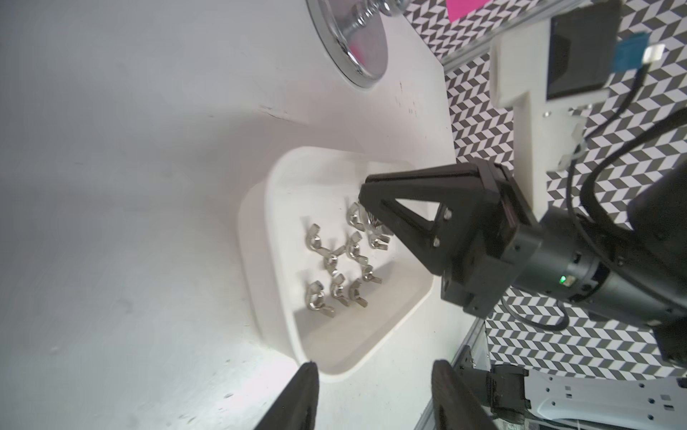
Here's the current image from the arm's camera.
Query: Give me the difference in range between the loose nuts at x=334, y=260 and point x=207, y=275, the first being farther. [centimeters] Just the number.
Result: 9
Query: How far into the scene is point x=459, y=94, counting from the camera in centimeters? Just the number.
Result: 72
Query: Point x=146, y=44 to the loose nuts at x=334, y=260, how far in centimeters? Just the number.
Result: 21
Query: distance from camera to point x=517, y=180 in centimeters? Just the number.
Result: 15
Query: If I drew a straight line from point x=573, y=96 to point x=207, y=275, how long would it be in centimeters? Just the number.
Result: 24
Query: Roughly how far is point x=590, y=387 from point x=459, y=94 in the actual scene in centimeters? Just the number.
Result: 70
